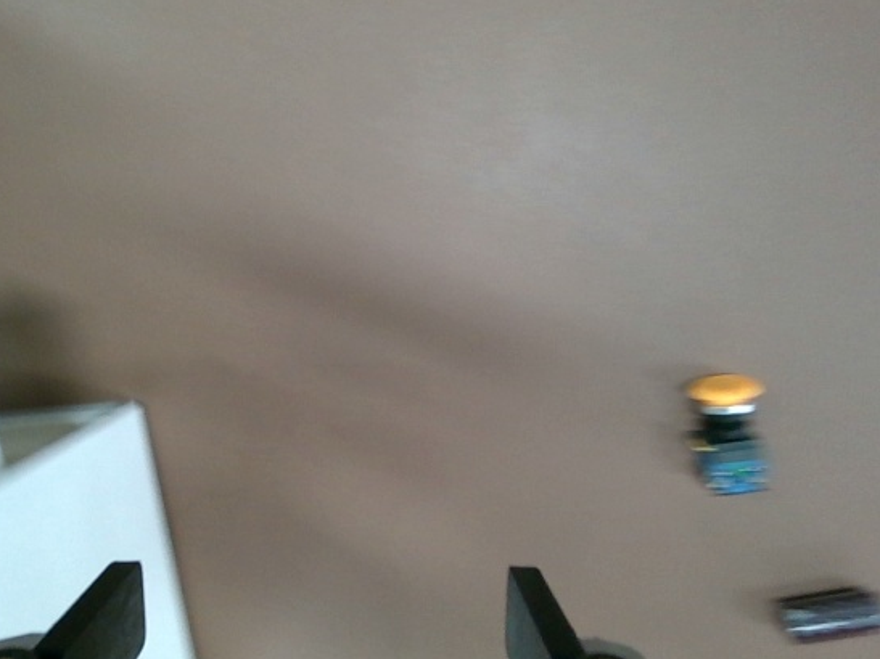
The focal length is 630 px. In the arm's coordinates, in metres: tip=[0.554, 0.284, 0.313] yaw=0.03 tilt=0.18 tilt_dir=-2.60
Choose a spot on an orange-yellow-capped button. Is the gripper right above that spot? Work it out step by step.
Orange-yellow-capped button: at (727, 389)
Spot straight below the gripper: (420, 347)
Offset right in the image: about 0.212 m
Offset up in the image: about -0.020 m
Image right, in the arm's axes = (cos(yaw), sin(yaw)) = (cos(0.03), sin(0.03)) = (1.000, 0.030)
Image up, in the arm's axes = (-sin(yaw), cos(yaw)) = (-0.030, 1.000)
Move = offset right * image right + offset up * image up = 0.212 * (1.000, 0.030) + (-0.020) * (-0.030, 1.000) = (0.213, -0.014) m
New position = tip + move = (0.554, 0.284) + (0.213, -0.014) = (0.767, 0.270) m
Distance to move = sqrt(0.213^2 + (-0.014)^2) = 0.213 m
Lined up (within 0.02 m)? 0.213 >= 0.02, so no
